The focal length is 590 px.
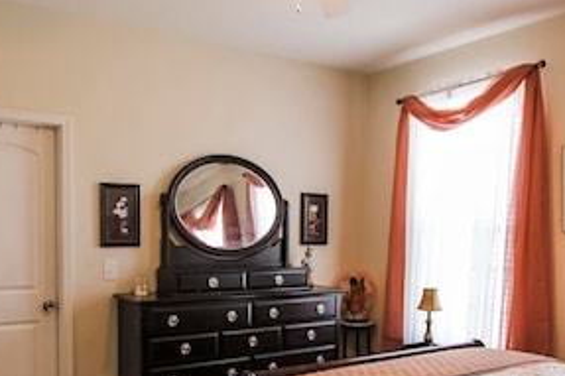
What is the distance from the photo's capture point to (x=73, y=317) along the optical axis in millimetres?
3536

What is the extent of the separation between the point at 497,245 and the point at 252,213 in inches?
65.3

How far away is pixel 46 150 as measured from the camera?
359 centimetres

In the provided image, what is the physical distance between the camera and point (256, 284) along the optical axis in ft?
13.1

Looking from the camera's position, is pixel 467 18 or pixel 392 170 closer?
pixel 467 18

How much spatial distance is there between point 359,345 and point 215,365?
1.43m

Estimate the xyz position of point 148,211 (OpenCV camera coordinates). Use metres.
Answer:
(-0.87, 0.17, 3.85)

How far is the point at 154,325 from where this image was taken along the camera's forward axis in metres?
3.36

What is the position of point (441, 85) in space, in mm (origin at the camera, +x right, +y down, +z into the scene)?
(1118, -694, 4218)

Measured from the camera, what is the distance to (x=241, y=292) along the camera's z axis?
389 centimetres

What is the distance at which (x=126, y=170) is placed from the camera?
3785mm

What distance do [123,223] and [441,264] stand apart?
216cm

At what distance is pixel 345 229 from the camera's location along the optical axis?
15.7 feet

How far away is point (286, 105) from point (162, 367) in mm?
2133

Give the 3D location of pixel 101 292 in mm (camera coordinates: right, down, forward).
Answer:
(-1140, 669, 3651)

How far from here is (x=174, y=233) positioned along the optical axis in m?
3.90

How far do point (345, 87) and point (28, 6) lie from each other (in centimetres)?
237

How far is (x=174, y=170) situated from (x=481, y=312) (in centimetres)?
221

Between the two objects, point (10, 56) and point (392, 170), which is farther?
point (392, 170)

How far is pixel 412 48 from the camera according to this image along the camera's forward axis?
4.32m

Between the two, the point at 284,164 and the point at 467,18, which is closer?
the point at 467,18
